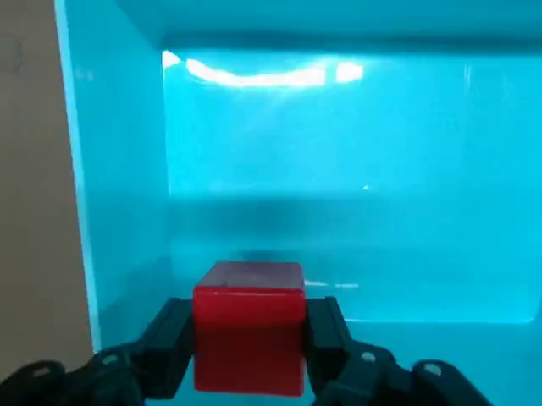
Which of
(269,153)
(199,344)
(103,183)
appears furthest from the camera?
(269,153)

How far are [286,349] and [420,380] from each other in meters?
0.051

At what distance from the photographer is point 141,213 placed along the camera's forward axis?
20.5 cm

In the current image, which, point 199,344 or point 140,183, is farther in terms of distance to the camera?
point 140,183

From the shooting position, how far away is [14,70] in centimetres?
22.6

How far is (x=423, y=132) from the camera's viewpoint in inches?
9.38

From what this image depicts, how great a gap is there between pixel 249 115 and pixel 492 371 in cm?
24.6

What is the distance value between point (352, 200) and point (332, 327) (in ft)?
0.478

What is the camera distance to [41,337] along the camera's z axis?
0.883 ft

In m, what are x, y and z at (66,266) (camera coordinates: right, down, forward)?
(-0.164, 0.048, 0.257)

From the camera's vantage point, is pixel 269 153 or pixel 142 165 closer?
pixel 142 165

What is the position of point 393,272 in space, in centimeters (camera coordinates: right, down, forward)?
(9.6, 5.3, 26.1)

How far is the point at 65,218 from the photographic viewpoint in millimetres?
249

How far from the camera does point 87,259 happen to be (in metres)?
0.158

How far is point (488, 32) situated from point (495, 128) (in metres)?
0.066

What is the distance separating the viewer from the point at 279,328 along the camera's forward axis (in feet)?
0.410

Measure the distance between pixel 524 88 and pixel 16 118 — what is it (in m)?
0.365

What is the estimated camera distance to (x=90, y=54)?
0.150 metres

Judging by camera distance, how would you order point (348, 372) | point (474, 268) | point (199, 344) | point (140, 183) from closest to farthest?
point (348, 372) → point (199, 344) → point (140, 183) → point (474, 268)

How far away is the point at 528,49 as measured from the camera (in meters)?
0.227

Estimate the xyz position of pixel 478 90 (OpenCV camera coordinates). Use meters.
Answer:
(0.146, -0.083, 0.233)

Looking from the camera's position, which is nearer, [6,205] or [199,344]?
[199,344]
